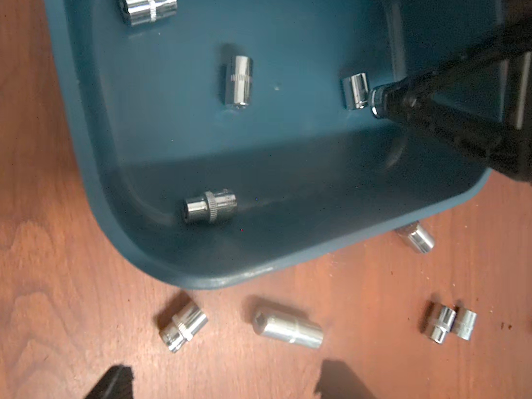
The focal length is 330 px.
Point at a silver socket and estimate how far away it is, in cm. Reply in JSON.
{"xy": [277, 324], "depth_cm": 20.4}
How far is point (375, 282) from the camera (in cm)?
25.9
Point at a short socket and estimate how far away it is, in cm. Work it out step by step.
Pixel: (442, 314)
Edge pixels: (433, 340), (446, 306)
Size in pixels = √((446 - 433)² + (340 - 306)²) = 36 px
Real size ≈ 3.0 cm
Depth = focal length × real size / size in pixels = 330 × 3.0 / 36 = 27.5 cm
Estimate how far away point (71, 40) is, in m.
0.108
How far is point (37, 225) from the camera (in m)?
0.162
